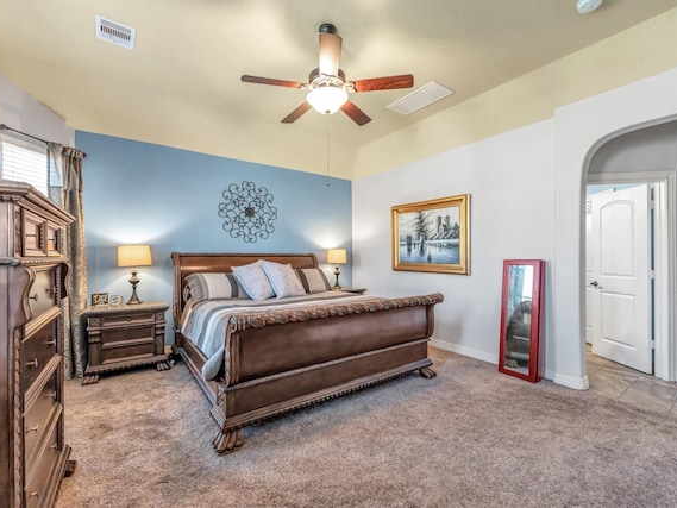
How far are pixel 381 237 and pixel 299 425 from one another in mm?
3380

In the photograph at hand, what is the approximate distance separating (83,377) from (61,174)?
2028mm

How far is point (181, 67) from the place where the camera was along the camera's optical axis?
2851mm

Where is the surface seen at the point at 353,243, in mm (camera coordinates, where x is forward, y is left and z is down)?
(5675, -273, -191)

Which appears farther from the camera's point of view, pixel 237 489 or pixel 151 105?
pixel 151 105

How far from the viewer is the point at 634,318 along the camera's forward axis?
3.50 metres

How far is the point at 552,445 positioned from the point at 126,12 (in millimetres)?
4154

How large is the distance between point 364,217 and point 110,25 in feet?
13.0

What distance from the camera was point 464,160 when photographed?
391 centimetres

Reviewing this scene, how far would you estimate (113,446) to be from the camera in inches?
80.1

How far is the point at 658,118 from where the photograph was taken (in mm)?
2514

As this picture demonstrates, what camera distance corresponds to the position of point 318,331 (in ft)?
8.09

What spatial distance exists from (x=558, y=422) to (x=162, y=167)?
15.6ft

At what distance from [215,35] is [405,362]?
3285 millimetres

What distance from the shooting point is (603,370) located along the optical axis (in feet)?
11.4

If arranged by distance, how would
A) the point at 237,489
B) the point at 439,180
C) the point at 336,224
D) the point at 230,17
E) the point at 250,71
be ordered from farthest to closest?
the point at 336,224
the point at 439,180
the point at 250,71
the point at 230,17
the point at 237,489

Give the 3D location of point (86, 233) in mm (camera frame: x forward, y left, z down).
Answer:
(3434, 2807, -223)

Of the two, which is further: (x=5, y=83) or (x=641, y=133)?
(x=641, y=133)

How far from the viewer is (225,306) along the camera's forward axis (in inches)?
119

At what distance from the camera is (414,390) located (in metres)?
2.91

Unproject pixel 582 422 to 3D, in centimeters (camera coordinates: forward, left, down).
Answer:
(237, -181, 125)

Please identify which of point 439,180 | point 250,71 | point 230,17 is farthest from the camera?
point 439,180

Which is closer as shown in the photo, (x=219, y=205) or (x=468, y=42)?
(x=468, y=42)
